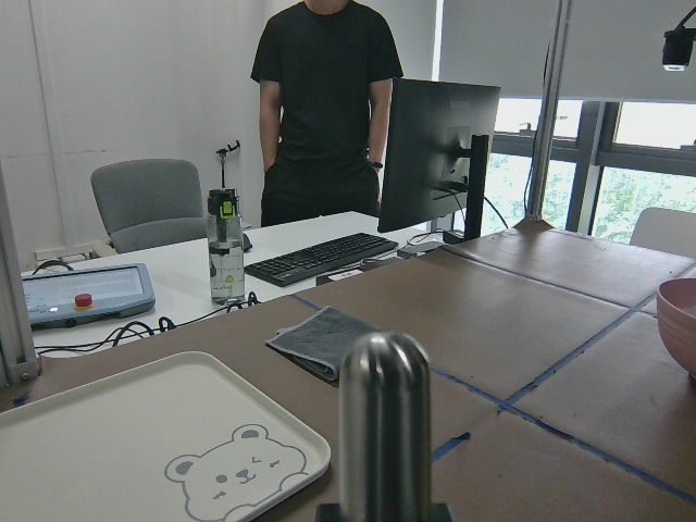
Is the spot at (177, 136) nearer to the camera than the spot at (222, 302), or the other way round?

the spot at (222, 302)

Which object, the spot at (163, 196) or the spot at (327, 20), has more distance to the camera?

the spot at (163, 196)

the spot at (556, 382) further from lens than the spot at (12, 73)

no

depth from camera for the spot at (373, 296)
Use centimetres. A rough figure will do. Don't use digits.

eighty-four centimetres

